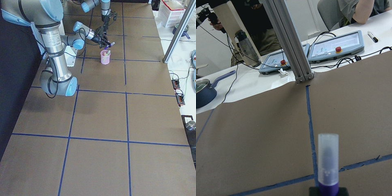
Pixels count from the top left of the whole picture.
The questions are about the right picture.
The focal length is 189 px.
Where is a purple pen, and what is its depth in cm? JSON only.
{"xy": [328, 163], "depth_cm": 13.4}
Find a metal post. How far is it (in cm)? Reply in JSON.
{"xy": [287, 40], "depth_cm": 59.8}
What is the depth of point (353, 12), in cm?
120.7
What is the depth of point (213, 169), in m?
0.502
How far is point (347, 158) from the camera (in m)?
0.402
